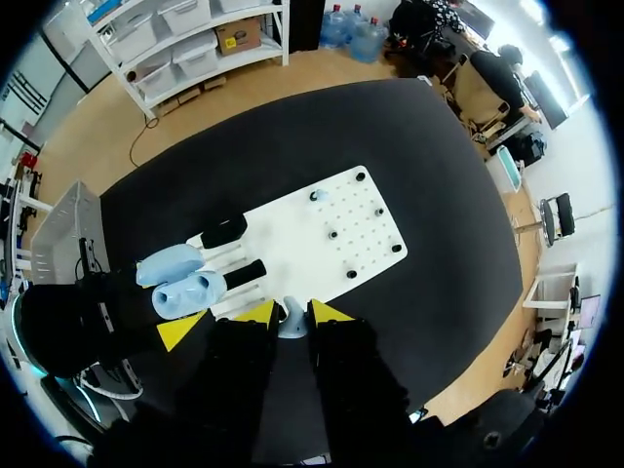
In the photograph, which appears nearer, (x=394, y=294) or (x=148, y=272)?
(x=148, y=272)

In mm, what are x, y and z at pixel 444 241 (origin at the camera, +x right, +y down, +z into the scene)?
(254, 24, 298)

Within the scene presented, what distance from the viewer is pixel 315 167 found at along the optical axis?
1.015 ft

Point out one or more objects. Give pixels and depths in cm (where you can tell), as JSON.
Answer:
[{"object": "small pale earbud", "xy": [291, 320]}, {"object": "open case", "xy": [190, 291], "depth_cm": 10.8}]

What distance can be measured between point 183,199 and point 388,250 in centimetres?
32.4

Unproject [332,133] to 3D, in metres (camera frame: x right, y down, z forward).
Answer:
(0.057, -0.161, 0.324)

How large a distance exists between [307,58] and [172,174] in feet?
5.538

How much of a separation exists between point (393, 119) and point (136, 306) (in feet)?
1.933

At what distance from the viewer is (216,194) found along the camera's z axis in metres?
0.294

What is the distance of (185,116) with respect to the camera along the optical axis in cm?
115.6

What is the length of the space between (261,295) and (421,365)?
30.8 centimetres

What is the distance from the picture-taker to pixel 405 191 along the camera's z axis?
1.020 feet

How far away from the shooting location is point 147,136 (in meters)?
1.118

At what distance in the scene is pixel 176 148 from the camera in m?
0.305

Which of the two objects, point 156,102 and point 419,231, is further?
point 156,102

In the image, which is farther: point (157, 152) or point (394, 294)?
point (157, 152)

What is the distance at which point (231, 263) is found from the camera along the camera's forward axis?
267mm

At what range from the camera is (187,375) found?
0.767 ft
